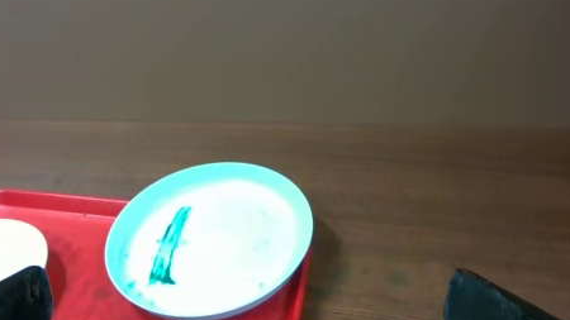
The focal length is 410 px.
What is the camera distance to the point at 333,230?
1.357 feet

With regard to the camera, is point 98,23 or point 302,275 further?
point 98,23

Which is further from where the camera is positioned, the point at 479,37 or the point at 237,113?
the point at 237,113

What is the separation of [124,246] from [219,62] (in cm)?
33.4

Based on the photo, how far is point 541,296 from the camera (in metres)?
0.339

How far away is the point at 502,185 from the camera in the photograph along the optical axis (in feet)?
1.574

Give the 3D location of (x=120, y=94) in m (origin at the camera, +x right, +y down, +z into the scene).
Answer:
(-0.275, -0.110, 0.660)

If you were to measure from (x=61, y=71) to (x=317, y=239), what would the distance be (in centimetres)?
52.9

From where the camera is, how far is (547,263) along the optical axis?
0.371 meters

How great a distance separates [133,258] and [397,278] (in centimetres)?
22.9

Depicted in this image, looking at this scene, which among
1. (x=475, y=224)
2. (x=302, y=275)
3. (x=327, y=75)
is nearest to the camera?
(x=302, y=275)

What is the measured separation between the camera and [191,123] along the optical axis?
2.171 ft

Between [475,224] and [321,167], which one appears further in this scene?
[321,167]

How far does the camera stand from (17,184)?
0.510 m

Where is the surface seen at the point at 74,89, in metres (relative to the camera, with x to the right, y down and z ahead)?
(-0.361, -0.121, 0.667)

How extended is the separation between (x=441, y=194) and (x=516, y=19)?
26.0cm

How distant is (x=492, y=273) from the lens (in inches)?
14.19

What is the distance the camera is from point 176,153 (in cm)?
57.2

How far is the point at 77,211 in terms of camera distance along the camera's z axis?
17.38 inches

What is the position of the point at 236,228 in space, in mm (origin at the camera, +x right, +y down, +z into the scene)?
(-47, 65, 393)

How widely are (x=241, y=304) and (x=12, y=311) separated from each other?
238mm

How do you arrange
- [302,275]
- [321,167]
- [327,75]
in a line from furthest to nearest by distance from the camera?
[327,75] > [321,167] > [302,275]

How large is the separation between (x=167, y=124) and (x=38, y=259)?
0.341 m
